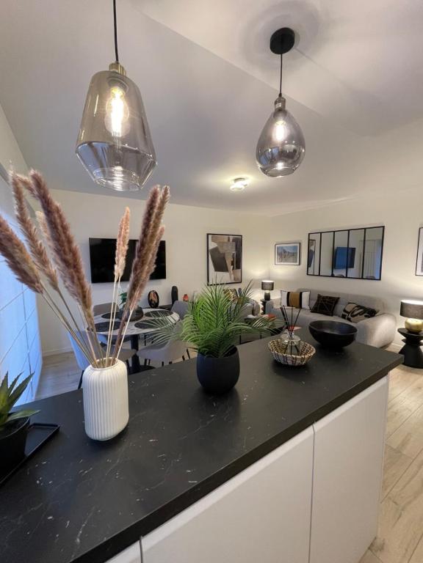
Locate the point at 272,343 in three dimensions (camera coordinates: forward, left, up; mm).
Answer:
(1327, -338, -342)

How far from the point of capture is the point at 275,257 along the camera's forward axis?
18.7 feet

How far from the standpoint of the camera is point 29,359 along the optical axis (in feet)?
7.83

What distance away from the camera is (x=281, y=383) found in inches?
39.4

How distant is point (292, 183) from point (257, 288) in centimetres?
292

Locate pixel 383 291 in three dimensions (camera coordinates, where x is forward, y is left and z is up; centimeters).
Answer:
(387, -277, -16)

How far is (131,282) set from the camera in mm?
658

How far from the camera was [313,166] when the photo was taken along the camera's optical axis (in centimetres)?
262

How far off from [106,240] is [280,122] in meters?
3.30

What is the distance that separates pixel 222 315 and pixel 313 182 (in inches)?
120

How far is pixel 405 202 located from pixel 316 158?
2.18 meters

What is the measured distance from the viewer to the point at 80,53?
119 cm

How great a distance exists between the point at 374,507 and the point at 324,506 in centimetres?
56

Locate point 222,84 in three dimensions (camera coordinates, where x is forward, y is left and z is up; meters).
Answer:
(1.40, -0.07, 1.14)

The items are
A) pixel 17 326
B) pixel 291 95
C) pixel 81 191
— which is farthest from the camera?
pixel 81 191

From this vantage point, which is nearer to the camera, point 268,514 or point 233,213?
point 268,514

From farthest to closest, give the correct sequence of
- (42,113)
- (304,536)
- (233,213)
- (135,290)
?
(233,213)
(42,113)
(304,536)
(135,290)

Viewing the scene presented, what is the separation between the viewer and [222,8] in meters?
0.92

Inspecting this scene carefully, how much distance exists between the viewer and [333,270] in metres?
4.50

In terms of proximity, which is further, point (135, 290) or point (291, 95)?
point (291, 95)

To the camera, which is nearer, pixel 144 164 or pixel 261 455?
pixel 261 455

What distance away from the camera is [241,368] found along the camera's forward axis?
1.14 m

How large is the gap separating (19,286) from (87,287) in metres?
2.07
